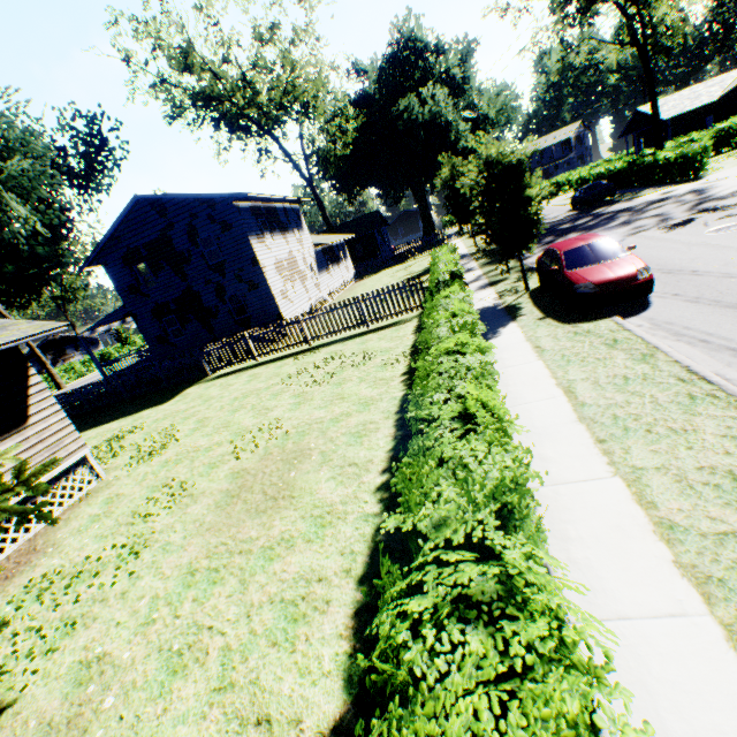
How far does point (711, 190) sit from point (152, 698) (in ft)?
92.9

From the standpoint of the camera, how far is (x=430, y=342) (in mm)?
6945

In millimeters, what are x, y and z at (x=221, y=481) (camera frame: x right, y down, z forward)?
(-3343, 2583, 8391)

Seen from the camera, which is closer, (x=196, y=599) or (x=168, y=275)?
(x=196, y=599)

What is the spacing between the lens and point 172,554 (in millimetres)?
6531

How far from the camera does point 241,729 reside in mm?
3574

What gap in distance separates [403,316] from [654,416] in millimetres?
12604

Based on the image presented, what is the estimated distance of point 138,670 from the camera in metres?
4.57

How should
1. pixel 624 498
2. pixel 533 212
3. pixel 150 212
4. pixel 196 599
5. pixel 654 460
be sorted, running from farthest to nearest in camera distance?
pixel 150 212 → pixel 533 212 → pixel 196 599 → pixel 654 460 → pixel 624 498

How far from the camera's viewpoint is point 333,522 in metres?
5.85

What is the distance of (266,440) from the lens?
9.47 m

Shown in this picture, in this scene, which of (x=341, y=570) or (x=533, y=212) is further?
(x=533, y=212)

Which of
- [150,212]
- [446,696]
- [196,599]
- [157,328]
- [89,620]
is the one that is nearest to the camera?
[446,696]

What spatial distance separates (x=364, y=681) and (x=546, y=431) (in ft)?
14.0

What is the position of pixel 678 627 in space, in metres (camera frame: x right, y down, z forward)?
(2.57, 2.14, 3.06)

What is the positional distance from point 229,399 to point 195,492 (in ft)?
21.5

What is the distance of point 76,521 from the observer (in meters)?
9.13

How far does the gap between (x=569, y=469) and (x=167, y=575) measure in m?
6.46

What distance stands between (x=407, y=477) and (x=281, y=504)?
4.01 m

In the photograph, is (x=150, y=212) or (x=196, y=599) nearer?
(x=196, y=599)

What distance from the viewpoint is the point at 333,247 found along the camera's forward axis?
117 feet

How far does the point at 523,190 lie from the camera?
11.8m

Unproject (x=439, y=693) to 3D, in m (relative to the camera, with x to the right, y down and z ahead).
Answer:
(0.36, 1.63, 1.85)
